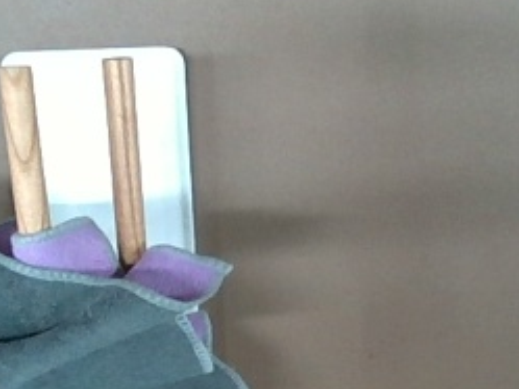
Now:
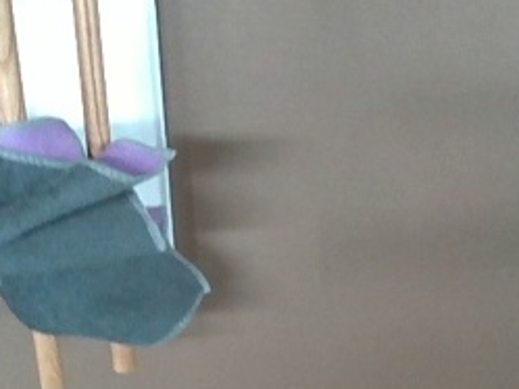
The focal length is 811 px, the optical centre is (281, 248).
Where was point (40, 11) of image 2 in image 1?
[50, 71]
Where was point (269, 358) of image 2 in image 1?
out of view
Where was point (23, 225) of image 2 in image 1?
[53, 362]
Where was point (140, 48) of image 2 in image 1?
[167, 114]
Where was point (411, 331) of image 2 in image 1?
out of view
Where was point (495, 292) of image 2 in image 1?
out of view
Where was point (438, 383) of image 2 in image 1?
out of view
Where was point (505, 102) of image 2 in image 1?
out of view
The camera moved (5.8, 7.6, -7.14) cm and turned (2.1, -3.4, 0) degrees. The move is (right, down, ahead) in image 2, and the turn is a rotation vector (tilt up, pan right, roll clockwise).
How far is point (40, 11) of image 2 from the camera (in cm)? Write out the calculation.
Match in image 1: (50, 71)
Lens distortion: small
With the camera's turn undone = (50, 71) rotated by (-2.1, 3.4, 0) degrees = (103, 104)
Shift in y = 104 - 11 = 93 px
Pixels from centre = 104 - 248 = -144 px
Depth = (focal length · move down - pixels from centre · move ahead) / shift = (811 · 7.6 - (-144) · (-7.14)) / 93 = (6163.6 - 1028.16) / 93 = 5135.44 / 93 = 55.2 cm
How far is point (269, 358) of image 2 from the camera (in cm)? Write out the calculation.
Match in image 1: out of view, so can't triangulate
Depth ≈ 62.2 cm
